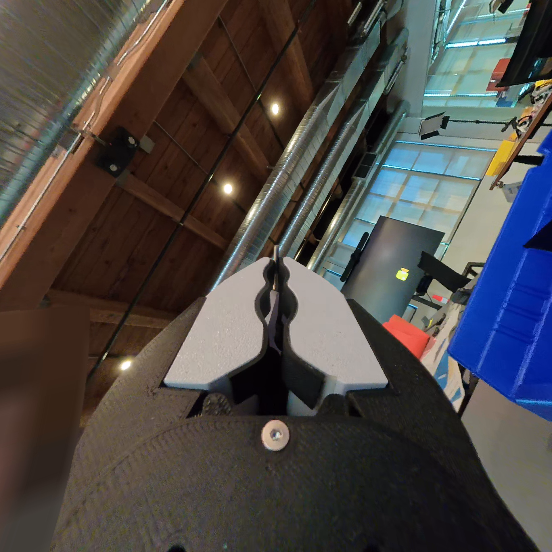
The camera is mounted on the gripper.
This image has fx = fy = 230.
From the camera's point of view, is the point at <152, 43> or the blue bin at pixel <513, 313> farther away? Answer: The point at <152, 43>.
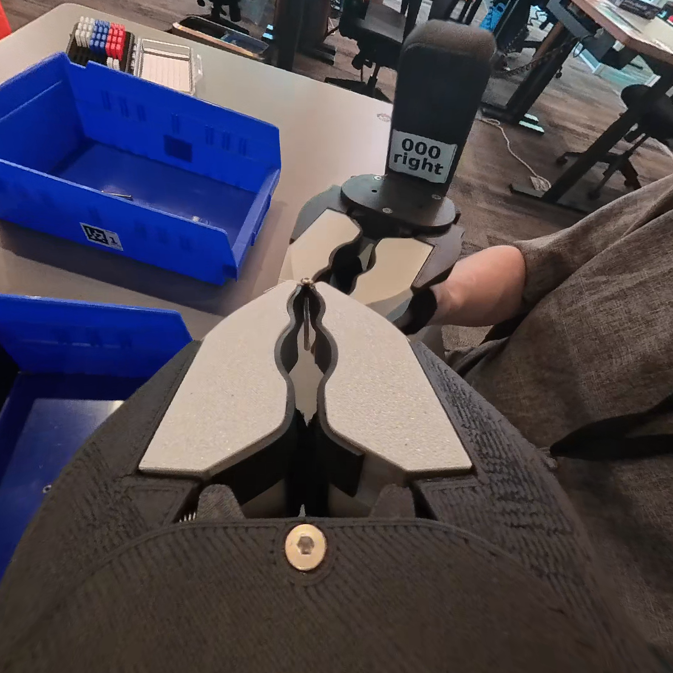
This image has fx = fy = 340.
From the camera's point of view, is the point at <327, 418> or the point at <586, 223> farther away? Answer: The point at <586, 223>.
